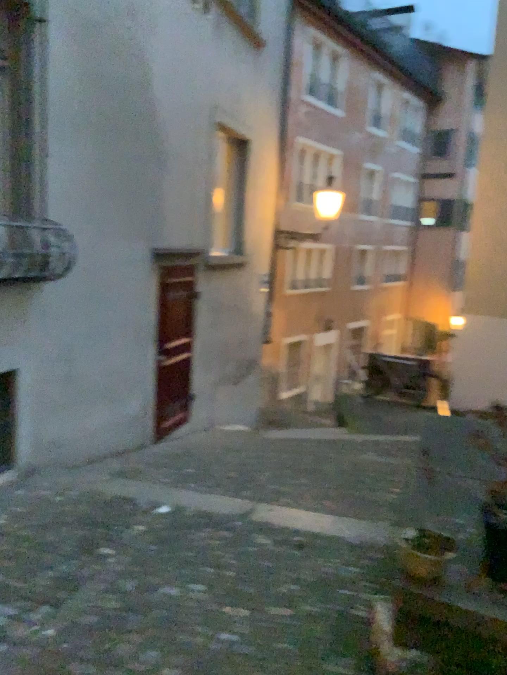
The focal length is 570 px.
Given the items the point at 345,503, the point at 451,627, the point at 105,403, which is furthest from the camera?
the point at 105,403

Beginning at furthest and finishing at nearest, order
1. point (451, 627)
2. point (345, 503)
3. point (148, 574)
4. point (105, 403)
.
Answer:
point (105, 403), point (345, 503), point (148, 574), point (451, 627)

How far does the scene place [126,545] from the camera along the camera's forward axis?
10.1 ft

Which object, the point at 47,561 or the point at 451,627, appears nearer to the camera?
the point at 451,627

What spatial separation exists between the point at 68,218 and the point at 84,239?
22cm

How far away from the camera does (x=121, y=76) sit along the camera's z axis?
4422 millimetres

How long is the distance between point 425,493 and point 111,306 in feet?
10.4

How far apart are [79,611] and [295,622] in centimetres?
90

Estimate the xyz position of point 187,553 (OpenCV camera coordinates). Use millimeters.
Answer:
(-349, 1204, 3043)

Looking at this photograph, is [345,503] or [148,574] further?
[345,503]

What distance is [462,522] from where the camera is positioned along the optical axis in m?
2.06

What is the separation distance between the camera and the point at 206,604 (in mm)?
2490

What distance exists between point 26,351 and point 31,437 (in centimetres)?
67

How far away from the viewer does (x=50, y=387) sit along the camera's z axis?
14.3 feet

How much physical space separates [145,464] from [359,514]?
6.05ft

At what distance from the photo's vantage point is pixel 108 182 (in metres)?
4.48

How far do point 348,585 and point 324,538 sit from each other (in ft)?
2.25

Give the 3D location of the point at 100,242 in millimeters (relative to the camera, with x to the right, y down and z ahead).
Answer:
(-1219, -702, 4535)

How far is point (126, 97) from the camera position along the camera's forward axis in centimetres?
452

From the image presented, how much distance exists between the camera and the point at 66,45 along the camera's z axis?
12.8ft

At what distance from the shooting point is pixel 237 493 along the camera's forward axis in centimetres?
444

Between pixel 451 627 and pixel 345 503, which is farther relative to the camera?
pixel 345 503

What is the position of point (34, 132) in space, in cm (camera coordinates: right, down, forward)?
(-151, -137, 391)
